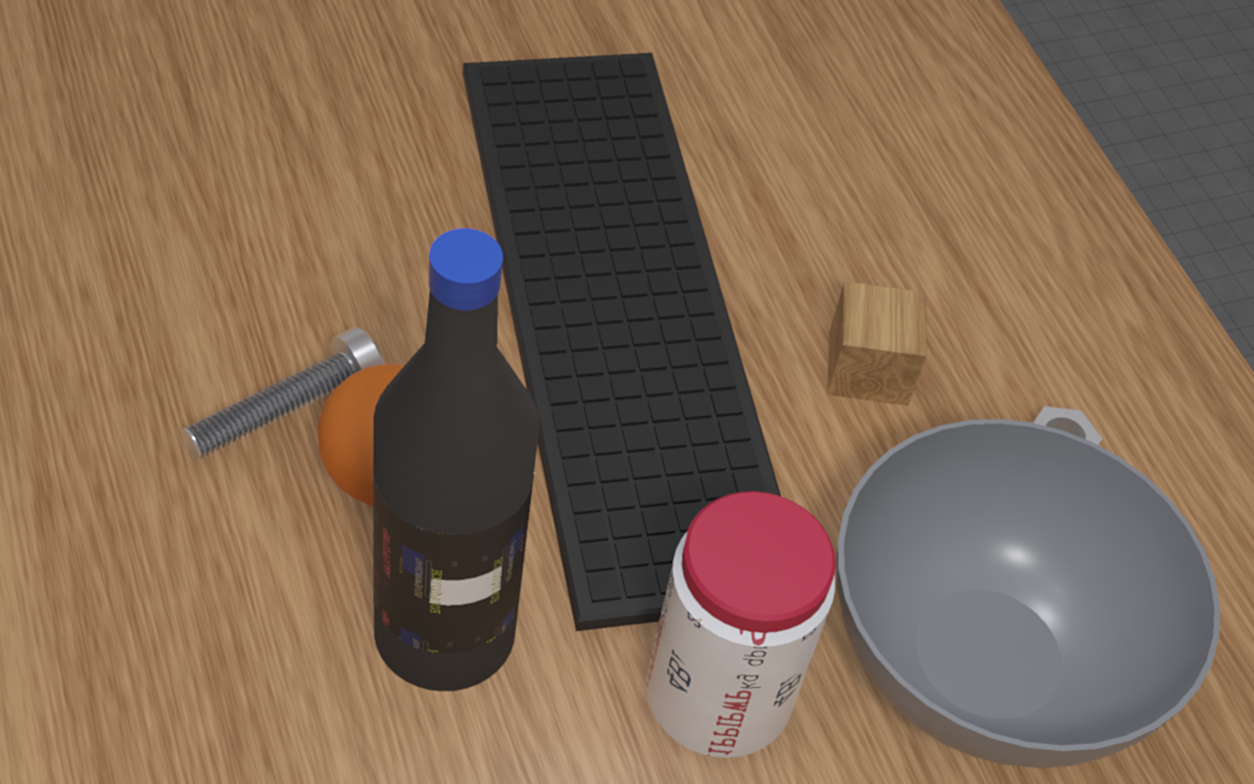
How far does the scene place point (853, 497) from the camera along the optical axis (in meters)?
0.988

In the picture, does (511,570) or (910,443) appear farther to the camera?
(910,443)

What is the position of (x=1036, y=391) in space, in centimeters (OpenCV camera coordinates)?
(25.0, 0.0, 115.5)

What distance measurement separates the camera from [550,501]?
3.487ft

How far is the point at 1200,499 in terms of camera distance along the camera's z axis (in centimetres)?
111.8

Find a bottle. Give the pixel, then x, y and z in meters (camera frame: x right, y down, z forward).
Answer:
(453, 482), at (-0.077, 0.040, 0.839)

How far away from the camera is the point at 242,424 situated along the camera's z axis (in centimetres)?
104.9

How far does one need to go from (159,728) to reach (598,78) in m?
0.533

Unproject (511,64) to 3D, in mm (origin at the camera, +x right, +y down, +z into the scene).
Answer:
(-77, -219, 1262)

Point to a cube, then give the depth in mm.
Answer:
(877, 343), 1100 mm

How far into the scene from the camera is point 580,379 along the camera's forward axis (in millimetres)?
1102

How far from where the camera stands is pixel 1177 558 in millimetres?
1008

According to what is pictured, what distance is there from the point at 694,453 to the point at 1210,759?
326 millimetres

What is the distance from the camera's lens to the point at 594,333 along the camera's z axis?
3.688ft

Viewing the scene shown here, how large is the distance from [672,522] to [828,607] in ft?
0.542

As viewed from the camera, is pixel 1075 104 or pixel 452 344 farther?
pixel 1075 104

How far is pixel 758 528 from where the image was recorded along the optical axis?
35.47 inches

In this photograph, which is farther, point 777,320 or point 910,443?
point 777,320

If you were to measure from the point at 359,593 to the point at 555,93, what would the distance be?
1.289ft
